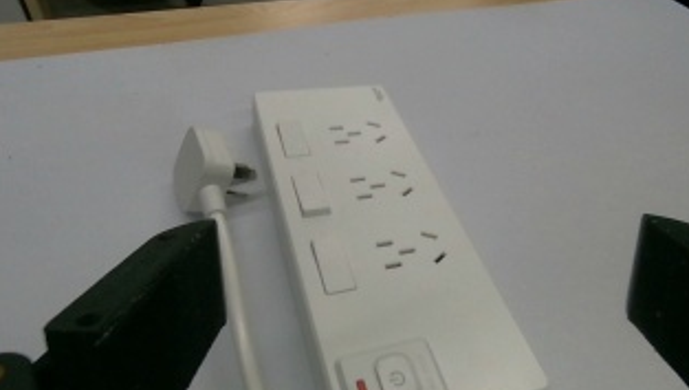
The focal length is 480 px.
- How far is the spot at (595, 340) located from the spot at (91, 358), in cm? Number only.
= 23.0
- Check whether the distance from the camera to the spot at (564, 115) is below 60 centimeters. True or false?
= true
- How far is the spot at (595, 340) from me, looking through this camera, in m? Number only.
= 0.223
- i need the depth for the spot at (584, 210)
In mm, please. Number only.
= 290
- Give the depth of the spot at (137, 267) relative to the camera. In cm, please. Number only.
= 7.9
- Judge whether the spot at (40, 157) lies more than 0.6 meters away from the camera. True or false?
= false
